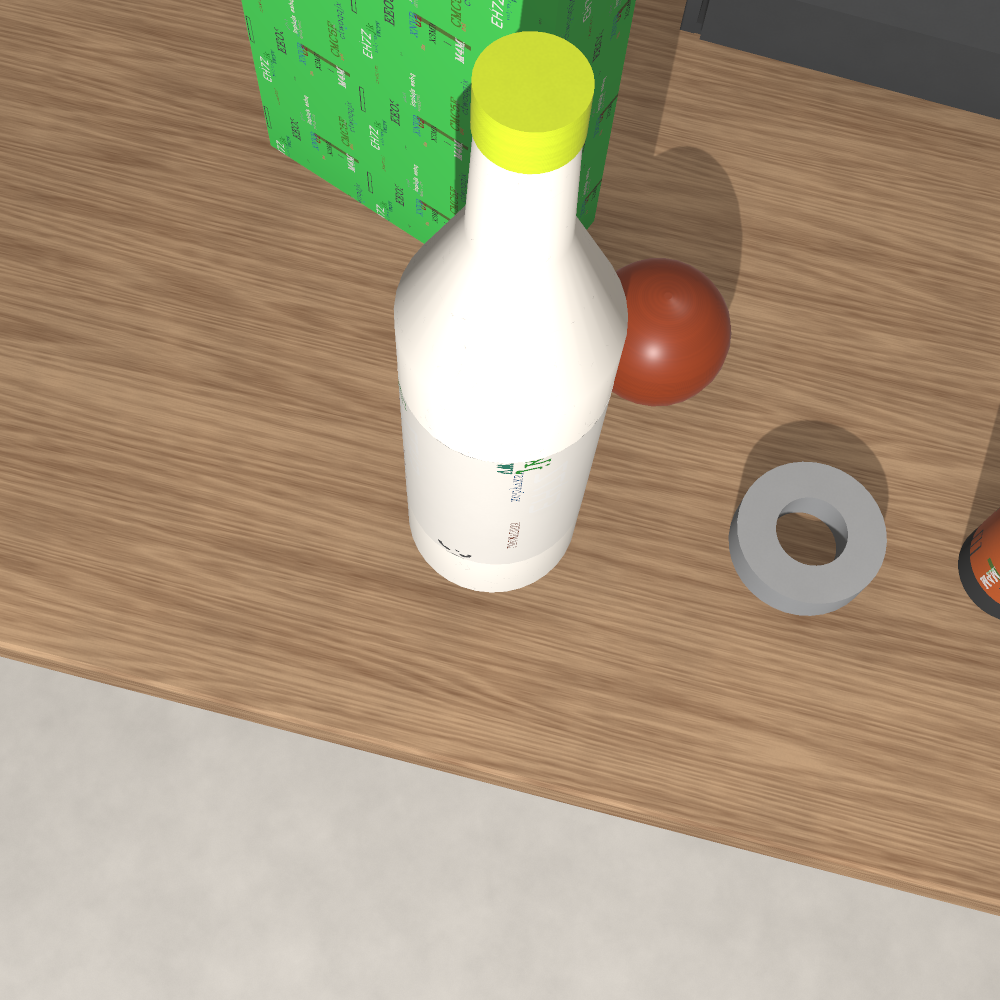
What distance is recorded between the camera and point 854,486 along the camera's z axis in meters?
0.594

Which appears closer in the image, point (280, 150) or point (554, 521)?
point (554, 521)

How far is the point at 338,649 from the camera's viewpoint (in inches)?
22.75

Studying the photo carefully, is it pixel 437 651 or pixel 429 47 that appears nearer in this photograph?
pixel 429 47

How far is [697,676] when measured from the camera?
580 millimetres

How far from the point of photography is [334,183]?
0.658m

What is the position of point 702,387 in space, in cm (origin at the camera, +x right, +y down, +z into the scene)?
(9.0, -5.0, 59.3)

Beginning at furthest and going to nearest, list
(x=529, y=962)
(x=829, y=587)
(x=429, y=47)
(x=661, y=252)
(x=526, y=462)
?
(x=529, y=962)
(x=661, y=252)
(x=829, y=587)
(x=429, y=47)
(x=526, y=462)

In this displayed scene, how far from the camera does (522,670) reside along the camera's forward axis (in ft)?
1.895

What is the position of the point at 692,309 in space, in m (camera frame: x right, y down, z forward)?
(0.083, -0.082, 0.571)

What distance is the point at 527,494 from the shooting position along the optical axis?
0.480 metres

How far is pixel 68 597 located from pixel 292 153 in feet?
0.803

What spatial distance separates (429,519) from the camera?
535 millimetres

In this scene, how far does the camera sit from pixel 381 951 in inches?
46.75

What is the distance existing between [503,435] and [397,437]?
193 millimetres

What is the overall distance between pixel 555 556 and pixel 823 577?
0.384ft

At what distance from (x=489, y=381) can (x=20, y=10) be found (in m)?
0.438
